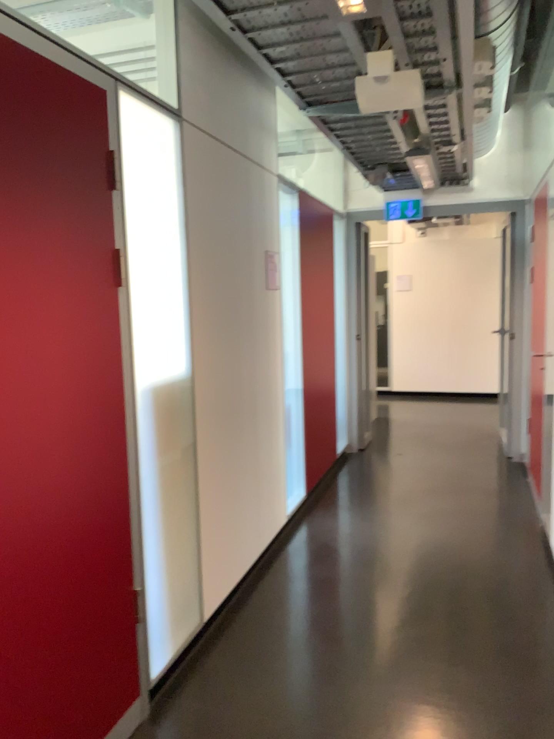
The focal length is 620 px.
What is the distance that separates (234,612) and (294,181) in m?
2.83

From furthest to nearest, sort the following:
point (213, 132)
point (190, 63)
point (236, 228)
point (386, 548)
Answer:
1. point (386, 548)
2. point (236, 228)
3. point (213, 132)
4. point (190, 63)

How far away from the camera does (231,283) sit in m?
2.93

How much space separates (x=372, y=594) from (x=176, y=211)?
6.51 ft

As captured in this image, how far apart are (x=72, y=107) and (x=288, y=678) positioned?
6.90ft

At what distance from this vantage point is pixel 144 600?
2.17 metres

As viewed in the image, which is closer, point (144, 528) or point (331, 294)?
point (144, 528)

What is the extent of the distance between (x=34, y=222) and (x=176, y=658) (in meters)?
1.70

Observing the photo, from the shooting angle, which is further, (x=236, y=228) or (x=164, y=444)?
(x=236, y=228)

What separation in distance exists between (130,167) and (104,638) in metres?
1.51

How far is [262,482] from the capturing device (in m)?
3.42

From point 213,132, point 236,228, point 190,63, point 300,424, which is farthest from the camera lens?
point 300,424

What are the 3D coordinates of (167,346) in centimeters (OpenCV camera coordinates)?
(-42, -8, 234)

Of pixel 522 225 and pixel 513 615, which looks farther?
pixel 522 225

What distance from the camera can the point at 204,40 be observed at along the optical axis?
2.63m

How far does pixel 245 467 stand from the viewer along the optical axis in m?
3.14

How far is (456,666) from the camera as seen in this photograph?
2.40 meters

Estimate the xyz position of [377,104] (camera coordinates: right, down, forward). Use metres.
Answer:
(0.41, -1.09, 2.56)

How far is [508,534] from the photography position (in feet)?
12.2

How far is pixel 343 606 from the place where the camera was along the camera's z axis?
288 centimetres

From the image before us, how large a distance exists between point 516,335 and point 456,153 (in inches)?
66.4

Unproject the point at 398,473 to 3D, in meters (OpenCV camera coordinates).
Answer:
(0.96, 0.85, 4.98)

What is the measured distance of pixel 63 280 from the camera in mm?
1721
